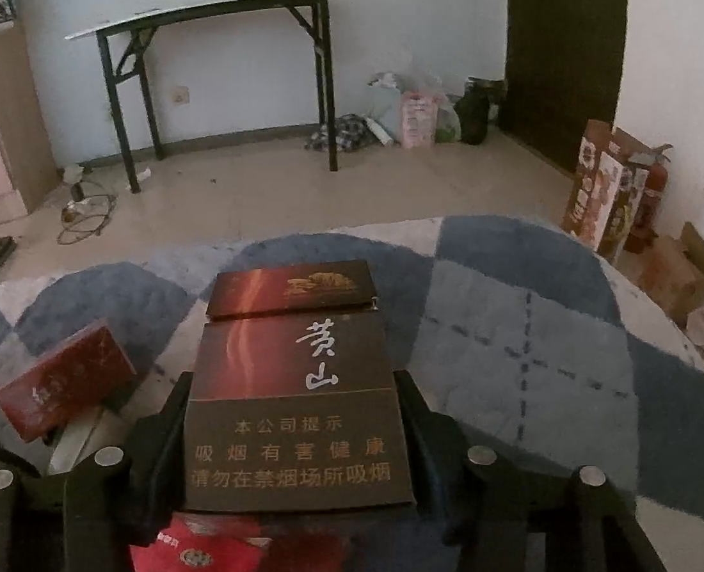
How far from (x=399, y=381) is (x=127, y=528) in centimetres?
7.8

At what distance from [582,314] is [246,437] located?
209 millimetres

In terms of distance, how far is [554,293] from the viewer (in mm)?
226

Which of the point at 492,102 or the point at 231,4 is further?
the point at 492,102

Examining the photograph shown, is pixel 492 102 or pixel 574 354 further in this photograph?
pixel 492 102

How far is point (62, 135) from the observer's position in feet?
4.787

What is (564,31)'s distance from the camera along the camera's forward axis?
125.9cm

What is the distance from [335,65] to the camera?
1.613 m

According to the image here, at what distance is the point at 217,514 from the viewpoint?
0.236ft

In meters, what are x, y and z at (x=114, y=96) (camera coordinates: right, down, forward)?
(-0.853, -0.710, 1.146)

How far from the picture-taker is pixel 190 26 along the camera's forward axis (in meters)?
1.351

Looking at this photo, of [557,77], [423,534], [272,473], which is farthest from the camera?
[557,77]

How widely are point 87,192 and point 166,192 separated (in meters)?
0.422

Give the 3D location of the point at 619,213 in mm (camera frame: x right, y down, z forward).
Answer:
(763, -193, 914)

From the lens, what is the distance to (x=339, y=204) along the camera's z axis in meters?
1.310

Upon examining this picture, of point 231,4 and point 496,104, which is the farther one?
point 496,104

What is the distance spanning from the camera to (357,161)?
157.2 centimetres

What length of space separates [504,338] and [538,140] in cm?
183.1

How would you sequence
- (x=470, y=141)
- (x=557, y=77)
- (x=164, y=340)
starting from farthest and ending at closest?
(x=470, y=141)
(x=557, y=77)
(x=164, y=340)

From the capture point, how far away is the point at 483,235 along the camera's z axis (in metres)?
0.271

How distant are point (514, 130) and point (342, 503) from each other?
2.125 meters

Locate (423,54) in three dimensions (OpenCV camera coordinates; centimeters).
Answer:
(38.0, -110.2, 165.3)

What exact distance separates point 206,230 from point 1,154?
103.3 cm
